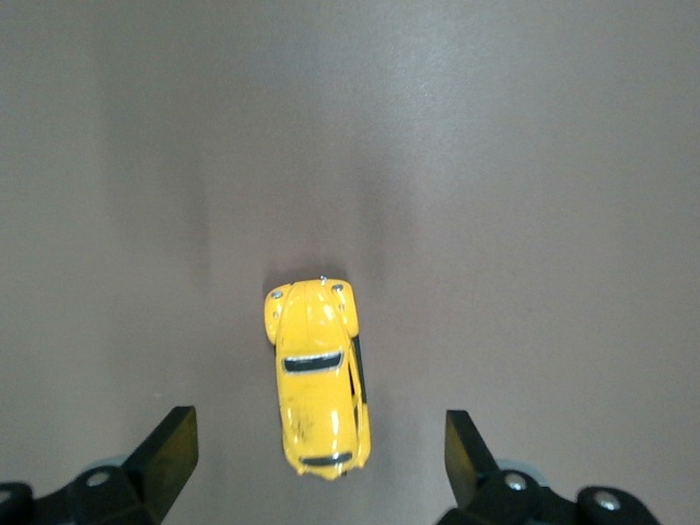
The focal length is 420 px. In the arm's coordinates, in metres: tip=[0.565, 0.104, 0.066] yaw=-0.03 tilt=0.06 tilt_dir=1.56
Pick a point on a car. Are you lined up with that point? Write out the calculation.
Car: pixel (312, 325)
Where the gripper would land: (329, 385)
Gap right in the image: about -0.008 m
Gap up in the image: about 0.028 m
Image right, in the arm's axes = (cos(yaw), sin(yaw)) = (cos(-0.03), sin(-0.03)) = (1.000, -0.030)
Image up, in the arm's axes = (-sin(yaw), cos(yaw)) = (0.030, 1.000)
Move = gap right * image right + gap up * image up = -0.008 * (1.000, -0.030) + 0.028 * (0.030, 1.000) = (-0.007, 0.028) m
New position = tip + move = (0.565, 0.104) + (-0.007, 0.028) = (0.558, 0.132) m
Length of the move = sqrt((-0.007)^2 + 0.028^2) = 0.029 m
Lined up (within 0.02 m)? 0.029 >= 0.02, so no
